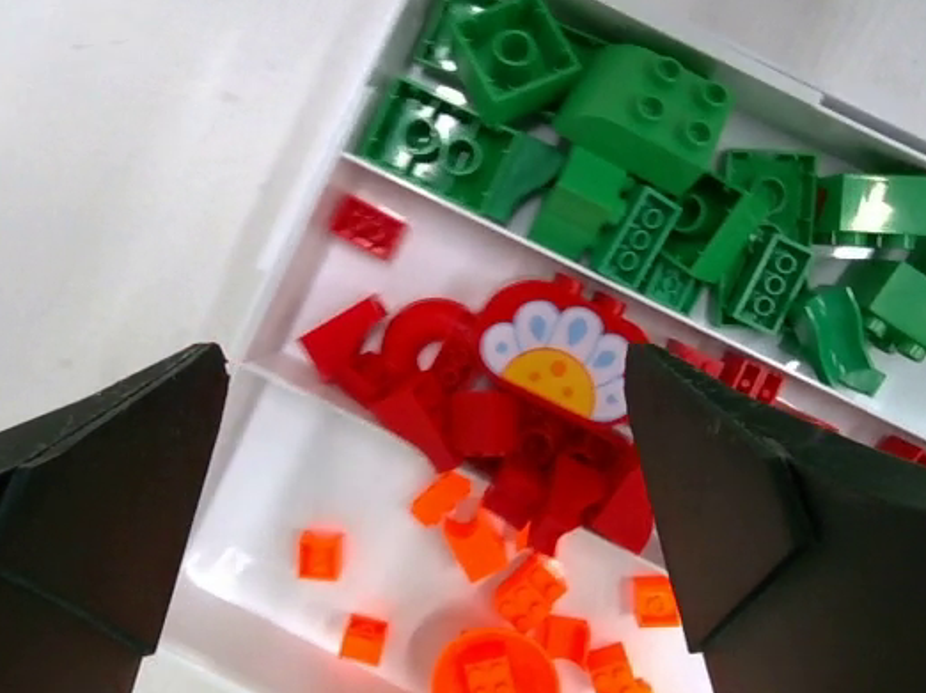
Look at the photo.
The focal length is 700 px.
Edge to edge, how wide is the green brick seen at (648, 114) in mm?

46 mm

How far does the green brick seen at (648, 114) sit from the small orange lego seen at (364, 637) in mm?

214 mm

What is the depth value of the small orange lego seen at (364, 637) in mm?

262 mm

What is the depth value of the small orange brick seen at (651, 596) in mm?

260 mm

